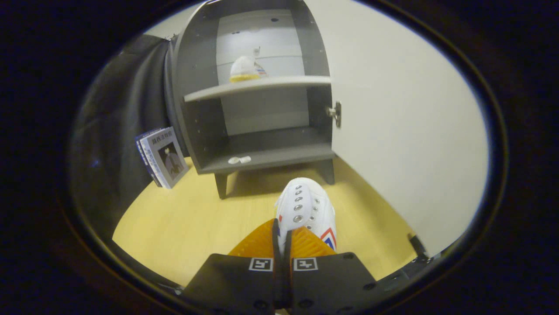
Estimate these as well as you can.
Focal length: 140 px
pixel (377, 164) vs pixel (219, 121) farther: pixel (219, 121)
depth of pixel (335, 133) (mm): 301
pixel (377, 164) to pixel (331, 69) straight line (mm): 229
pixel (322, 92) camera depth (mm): 353
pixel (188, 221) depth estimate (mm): 299
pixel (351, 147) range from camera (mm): 247
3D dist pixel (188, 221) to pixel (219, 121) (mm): 378
